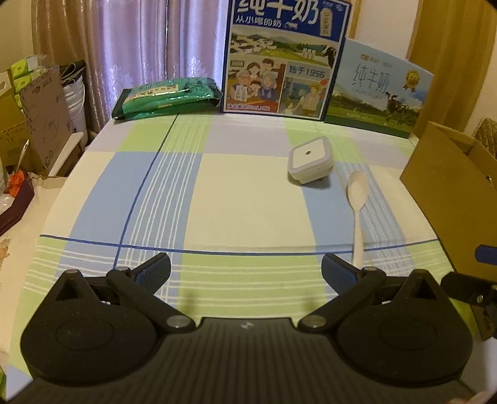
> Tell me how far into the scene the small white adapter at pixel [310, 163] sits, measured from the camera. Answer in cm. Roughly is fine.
~30cm
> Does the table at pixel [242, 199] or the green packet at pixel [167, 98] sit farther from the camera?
The green packet
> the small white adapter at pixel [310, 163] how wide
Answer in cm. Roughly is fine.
~7cm
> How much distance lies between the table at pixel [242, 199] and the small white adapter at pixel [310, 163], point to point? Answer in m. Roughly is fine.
~0.10m
